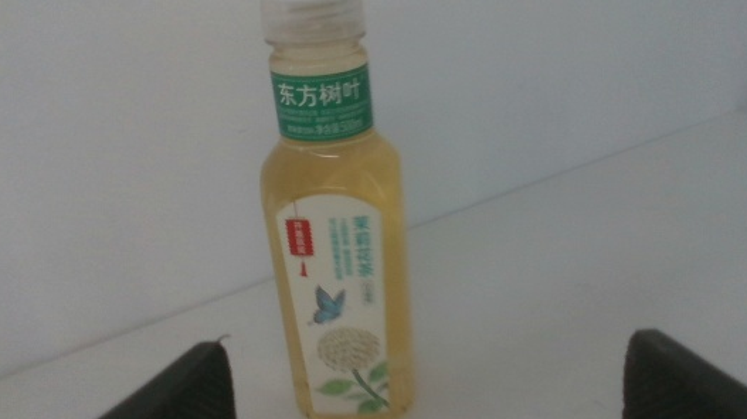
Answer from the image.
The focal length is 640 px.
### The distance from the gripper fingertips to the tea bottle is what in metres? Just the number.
0.147

